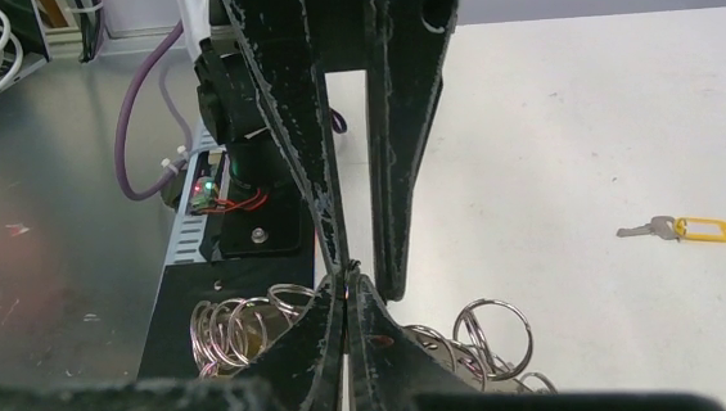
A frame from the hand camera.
Of the point at (x=198, y=288) and the point at (x=40, y=170), the more distant from the viewpoint is the point at (x=40, y=170).
The distance separating the point at (x=171, y=55) and the point at (x=40, y=170) is roughly 223 millimetres.
Checking the point at (x=564, y=61) against the point at (x=283, y=82), the one with less depth is the point at (x=283, y=82).
The distance between the lens and the point at (x=180, y=271) is 456 millimetres.
